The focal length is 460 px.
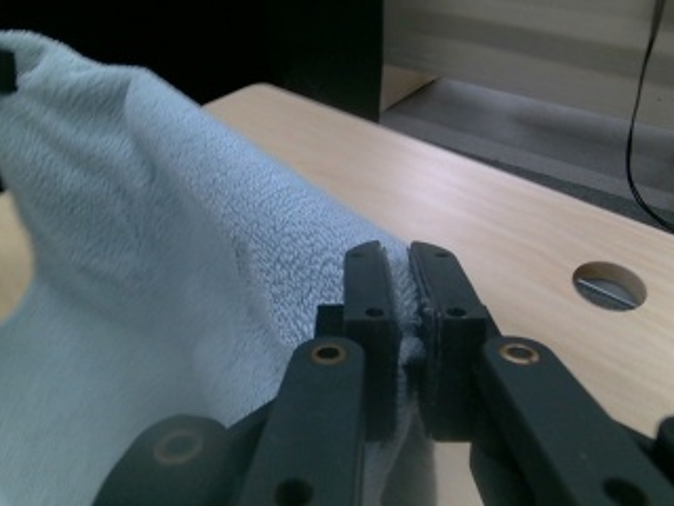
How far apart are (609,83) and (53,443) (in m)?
1.44

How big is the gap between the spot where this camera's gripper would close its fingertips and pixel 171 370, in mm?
204

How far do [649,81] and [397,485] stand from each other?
4.334 feet

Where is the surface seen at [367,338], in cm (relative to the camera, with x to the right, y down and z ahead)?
(0.5, 1.5, 8.0)

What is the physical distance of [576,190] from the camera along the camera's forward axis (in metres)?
1.36

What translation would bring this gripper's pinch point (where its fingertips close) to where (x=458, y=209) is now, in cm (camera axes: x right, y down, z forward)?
(9.6, -4.5, 29.4)

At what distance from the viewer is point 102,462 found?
261mm

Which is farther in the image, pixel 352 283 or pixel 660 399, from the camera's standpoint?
pixel 660 399

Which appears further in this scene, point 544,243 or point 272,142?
point 272,142

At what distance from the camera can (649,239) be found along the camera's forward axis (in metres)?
0.35

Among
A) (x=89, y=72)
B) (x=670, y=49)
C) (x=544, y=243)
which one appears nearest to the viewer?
(x=89, y=72)

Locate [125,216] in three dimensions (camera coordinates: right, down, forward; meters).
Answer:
(-0.111, -0.019, 0.245)

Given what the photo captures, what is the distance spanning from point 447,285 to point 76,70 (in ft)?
0.81

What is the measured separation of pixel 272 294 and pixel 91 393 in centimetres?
20.4

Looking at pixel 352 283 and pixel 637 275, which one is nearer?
pixel 352 283

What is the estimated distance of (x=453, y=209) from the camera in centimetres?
40.7

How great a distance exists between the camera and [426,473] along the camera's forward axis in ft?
0.81

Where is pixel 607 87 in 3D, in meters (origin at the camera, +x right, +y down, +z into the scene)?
(0.753, -0.460, 1.233)

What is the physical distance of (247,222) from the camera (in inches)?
6.68

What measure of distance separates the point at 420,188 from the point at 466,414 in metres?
0.37

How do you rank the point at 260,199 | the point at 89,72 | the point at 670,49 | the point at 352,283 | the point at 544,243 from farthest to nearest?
1. the point at 670,49
2. the point at 544,243
3. the point at 89,72
4. the point at 260,199
5. the point at 352,283

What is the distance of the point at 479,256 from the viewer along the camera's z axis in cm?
36.1

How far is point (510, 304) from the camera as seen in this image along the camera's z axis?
323mm

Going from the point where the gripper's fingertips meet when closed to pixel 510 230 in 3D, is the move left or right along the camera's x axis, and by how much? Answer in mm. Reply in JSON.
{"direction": "right", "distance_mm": 133}

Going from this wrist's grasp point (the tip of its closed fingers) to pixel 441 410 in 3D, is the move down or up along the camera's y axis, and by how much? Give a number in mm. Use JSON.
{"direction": "down", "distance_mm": 23}

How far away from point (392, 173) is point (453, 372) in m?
0.39

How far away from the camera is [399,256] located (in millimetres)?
138
